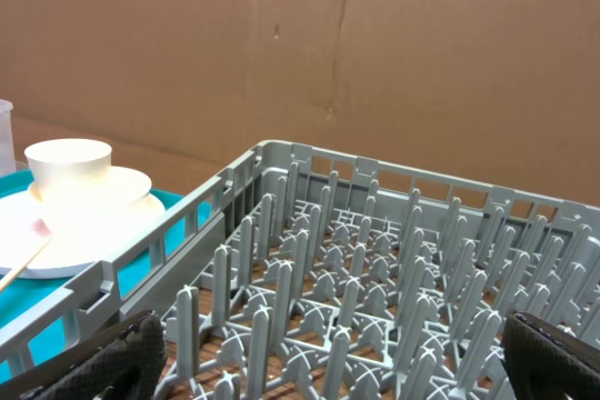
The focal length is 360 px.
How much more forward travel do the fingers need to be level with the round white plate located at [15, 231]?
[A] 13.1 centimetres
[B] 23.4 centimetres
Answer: B
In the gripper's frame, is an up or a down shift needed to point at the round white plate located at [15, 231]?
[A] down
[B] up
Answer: A
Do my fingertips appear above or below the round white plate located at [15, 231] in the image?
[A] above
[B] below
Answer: B
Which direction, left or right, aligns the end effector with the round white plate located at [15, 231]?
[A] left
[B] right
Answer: A
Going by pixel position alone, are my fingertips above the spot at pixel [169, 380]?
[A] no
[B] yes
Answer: B
